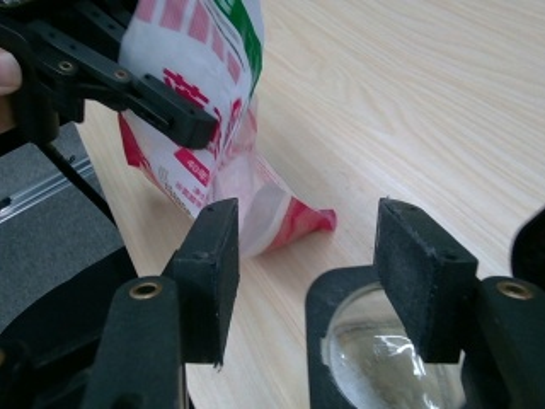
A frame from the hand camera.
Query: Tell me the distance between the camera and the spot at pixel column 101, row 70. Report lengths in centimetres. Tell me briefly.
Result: Its depth is about 16.4 centimeters.
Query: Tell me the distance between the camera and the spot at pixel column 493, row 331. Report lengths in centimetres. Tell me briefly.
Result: Its depth is about 6.1 centimeters.
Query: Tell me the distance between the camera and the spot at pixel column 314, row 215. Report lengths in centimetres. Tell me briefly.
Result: Its depth is about 25.6 centimeters.
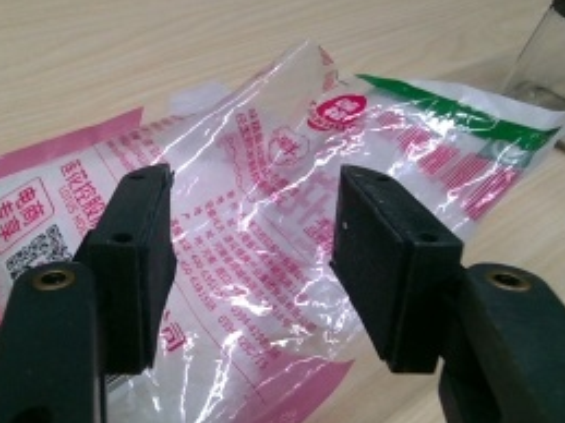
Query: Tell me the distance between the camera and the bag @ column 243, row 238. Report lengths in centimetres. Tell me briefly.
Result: Its depth is about 16.4 centimeters.
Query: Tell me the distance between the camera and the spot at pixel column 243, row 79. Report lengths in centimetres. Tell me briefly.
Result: Its depth is about 29.2 centimeters.
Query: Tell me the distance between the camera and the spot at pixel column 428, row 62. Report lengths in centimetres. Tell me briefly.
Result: Its depth is about 35.1 centimeters.
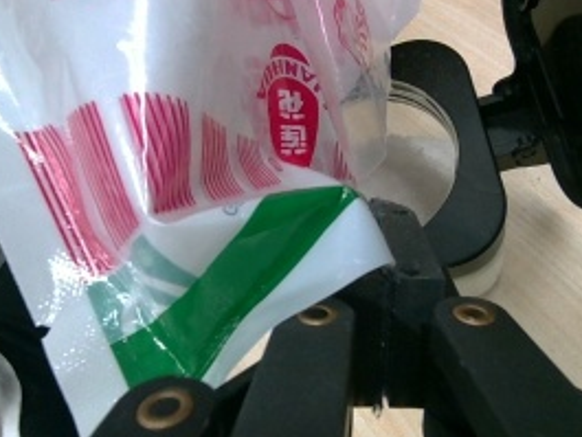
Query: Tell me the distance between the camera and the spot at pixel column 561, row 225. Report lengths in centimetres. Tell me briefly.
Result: Its depth is about 18.7 centimeters.
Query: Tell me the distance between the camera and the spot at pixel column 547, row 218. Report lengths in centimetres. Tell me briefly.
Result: Its depth is about 19.0 centimeters.
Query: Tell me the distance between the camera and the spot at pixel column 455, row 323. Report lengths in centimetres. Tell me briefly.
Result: Its depth is about 6.8 centimeters.
